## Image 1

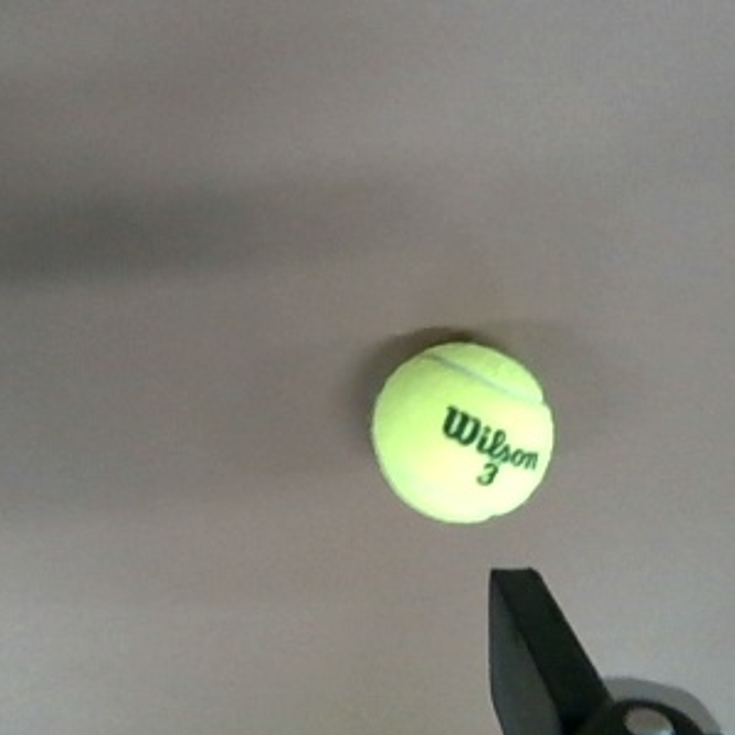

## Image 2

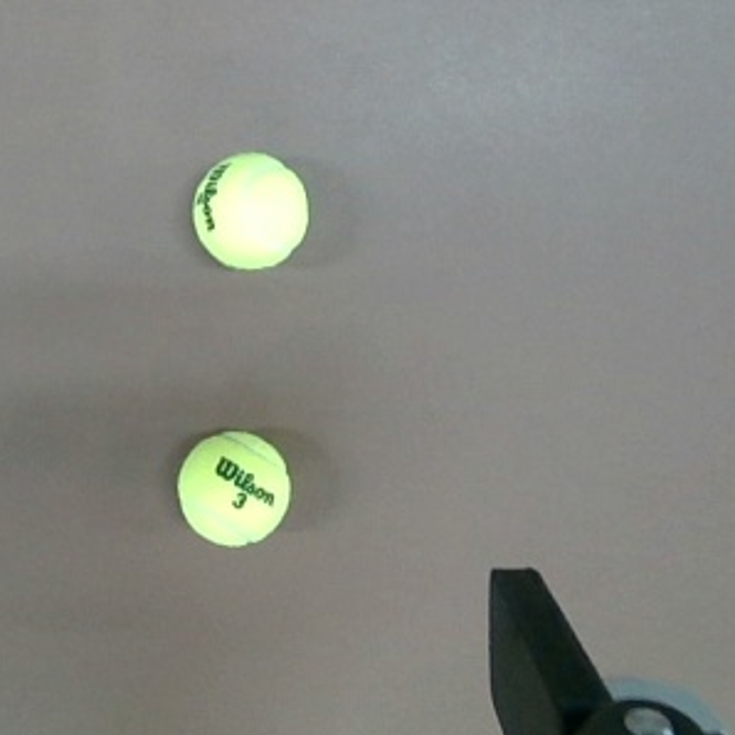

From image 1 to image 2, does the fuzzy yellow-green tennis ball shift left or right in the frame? Left
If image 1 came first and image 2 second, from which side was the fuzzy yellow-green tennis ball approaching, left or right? Right
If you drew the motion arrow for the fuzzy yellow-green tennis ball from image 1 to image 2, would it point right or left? Left
